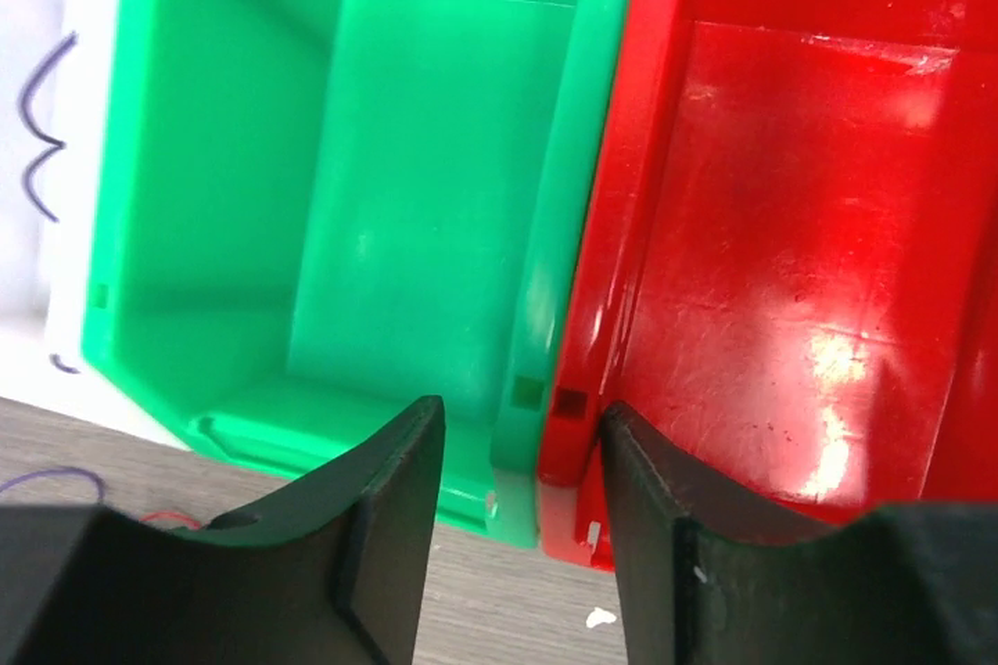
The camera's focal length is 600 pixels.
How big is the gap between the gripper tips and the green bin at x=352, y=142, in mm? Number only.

125

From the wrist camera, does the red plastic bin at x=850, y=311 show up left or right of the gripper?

right

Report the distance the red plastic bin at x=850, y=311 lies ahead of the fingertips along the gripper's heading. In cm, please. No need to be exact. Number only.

4

